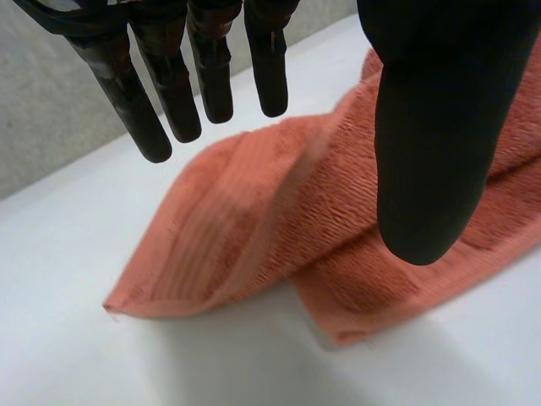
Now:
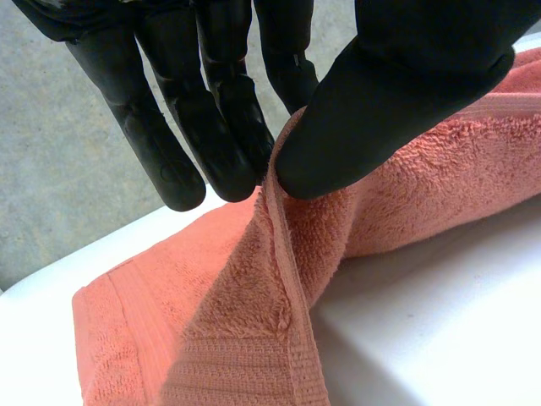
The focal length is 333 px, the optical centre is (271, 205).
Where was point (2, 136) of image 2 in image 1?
out of view
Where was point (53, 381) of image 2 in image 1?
out of view
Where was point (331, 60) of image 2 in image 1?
hidden
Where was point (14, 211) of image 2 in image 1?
out of view
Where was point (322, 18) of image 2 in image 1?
out of view
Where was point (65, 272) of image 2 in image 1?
out of view
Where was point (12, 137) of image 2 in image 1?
out of view
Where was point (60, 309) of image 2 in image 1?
out of view
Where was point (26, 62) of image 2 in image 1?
out of view
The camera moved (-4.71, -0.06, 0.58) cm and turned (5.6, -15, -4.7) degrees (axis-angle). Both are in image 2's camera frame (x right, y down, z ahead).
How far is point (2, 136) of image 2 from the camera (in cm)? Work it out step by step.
Same point in image 1: out of view, so can't triangulate
Depth: about 55.2 cm
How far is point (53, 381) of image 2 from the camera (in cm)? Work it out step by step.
Same point in image 1: out of view, so can't triangulate
Depth: about 23.9 cm
